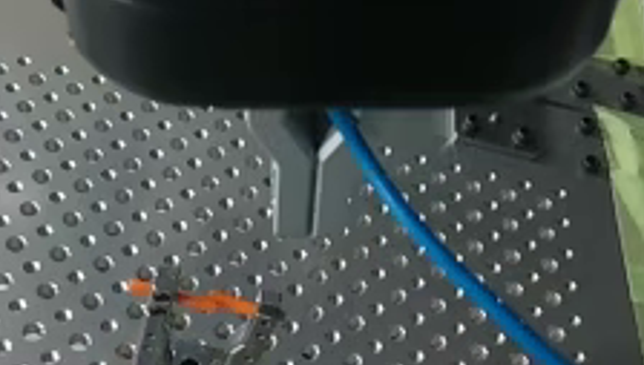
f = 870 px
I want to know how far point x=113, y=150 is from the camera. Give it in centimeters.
43.1cm
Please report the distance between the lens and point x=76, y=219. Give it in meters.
0.405m
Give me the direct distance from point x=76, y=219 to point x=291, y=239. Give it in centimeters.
10.4cm
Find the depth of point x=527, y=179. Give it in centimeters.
49.7cm
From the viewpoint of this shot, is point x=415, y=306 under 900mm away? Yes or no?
yes
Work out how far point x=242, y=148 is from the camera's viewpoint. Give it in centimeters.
45.4cm
